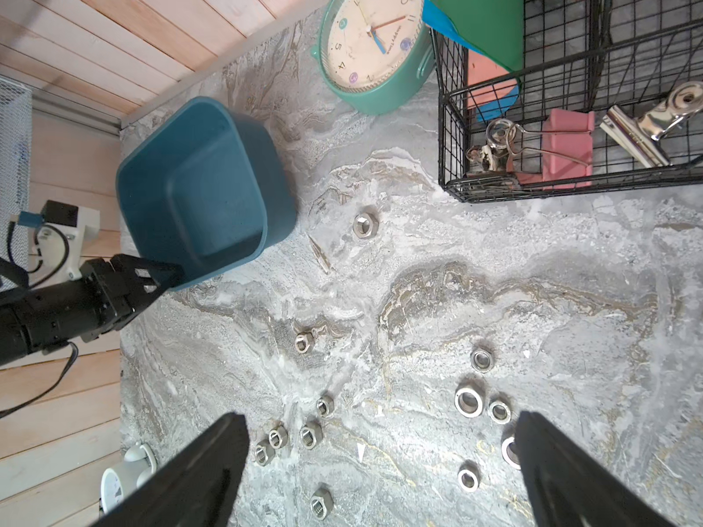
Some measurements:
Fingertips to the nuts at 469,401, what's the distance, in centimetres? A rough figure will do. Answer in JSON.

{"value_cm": 20}

